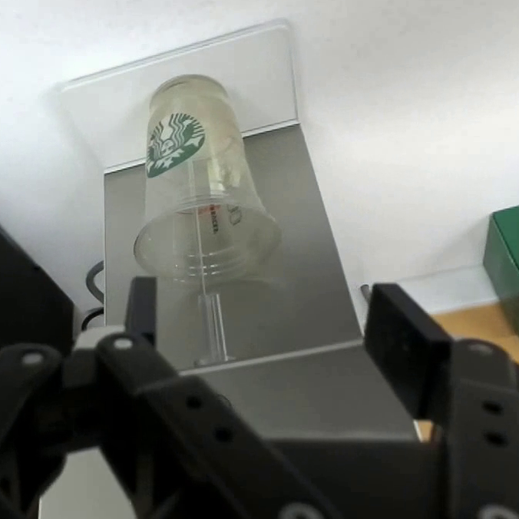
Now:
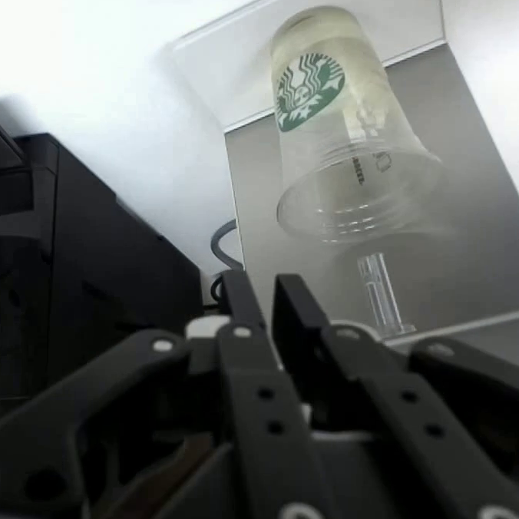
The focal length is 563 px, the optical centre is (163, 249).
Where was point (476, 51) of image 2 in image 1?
[323, 135]
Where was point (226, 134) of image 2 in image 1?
[106, 175]
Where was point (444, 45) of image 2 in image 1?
[297, 125]
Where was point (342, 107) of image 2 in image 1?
[205, 164]
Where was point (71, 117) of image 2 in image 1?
out of view
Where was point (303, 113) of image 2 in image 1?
[166, 163]
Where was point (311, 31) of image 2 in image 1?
[184, 94]
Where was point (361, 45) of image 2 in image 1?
[225, 113]
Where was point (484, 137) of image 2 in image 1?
[318, 206]
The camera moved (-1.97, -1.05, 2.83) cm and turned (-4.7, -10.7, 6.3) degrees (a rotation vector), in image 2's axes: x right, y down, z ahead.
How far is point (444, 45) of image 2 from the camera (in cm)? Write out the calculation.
Match in image 1: (297, 125)
Lens distortion: small
Without the rotation = (297, 125) rotated by (4.7, 10.7, -6.3) degrees = (400, 44)
Shift in x = 400 - 444 = -44 px
Pixels from centre = 400 - 163 = 237 px
Depth = (focal length * move right - pixels from centre * move ahead) / shift = (563 * (-1.97) - 237 * 2.83) / (-44) = (-1109.11 - 670.71) / (-44) = -1779.82 / (-44) = 40.5 cm
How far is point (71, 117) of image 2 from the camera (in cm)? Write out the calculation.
Match in image 1: out of view, so can't triangulate
Depth ~ 47.6 cm
